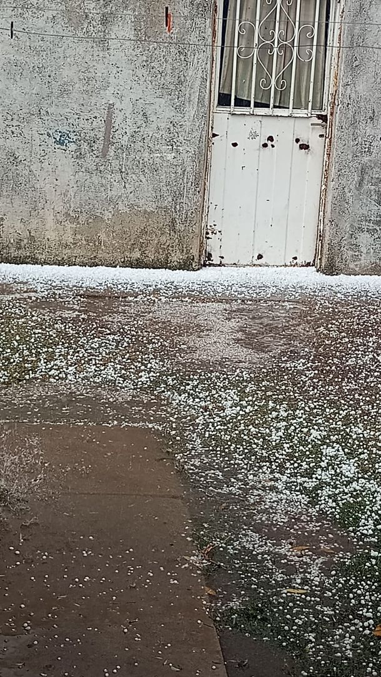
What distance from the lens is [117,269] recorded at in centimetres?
734

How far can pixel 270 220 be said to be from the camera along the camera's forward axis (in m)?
7.65

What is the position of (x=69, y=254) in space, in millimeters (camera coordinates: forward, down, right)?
(7359, -737, -1062)

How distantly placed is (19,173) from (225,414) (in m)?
3.95

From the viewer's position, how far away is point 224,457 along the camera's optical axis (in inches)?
146

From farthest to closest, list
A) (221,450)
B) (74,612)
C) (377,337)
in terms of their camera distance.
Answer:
(377,337) > (221,450) > (74,612)

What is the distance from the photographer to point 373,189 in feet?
24.6

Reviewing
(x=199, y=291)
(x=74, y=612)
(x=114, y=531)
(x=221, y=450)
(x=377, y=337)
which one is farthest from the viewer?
(x=199, y=291)

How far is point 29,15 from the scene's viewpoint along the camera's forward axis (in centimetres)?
702

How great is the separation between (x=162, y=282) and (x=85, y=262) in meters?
0.82

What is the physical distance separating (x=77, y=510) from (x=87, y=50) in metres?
4.97

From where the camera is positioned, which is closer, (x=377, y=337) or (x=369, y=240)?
(x=377, y=337)

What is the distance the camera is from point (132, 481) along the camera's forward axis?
11.3ft

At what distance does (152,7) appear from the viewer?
23.1 feet

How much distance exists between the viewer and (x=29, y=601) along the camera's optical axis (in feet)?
8.50

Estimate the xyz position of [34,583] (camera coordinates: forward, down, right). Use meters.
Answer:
(2.69, 0.78, -0.50)

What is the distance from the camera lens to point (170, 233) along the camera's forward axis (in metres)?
7.36

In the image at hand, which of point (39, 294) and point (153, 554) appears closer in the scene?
point (153, 554)

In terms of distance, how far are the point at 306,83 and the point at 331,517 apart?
17.0 feet

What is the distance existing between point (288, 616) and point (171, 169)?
5267 mm

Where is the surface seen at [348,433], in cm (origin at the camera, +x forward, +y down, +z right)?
(404, 46, 76)

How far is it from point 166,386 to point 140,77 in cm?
358

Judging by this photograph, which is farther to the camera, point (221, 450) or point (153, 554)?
point (221, 450)
